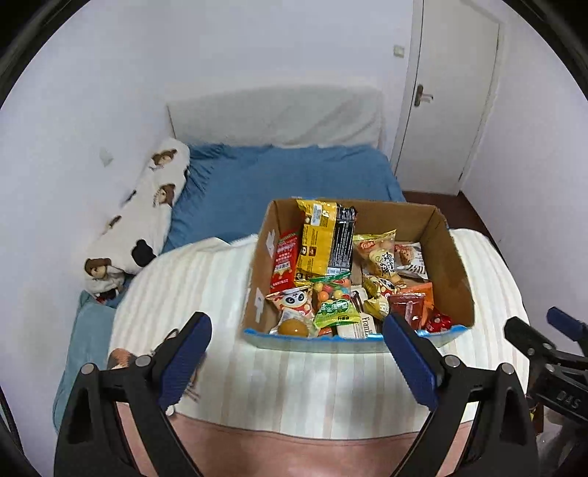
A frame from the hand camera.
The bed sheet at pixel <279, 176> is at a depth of 112.8 cm.
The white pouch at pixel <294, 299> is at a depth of 31.9 cm.
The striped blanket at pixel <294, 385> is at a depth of 27.2 cm.
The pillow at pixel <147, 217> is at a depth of 78.7 cm.
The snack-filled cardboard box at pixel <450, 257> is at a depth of 29.7 cm.
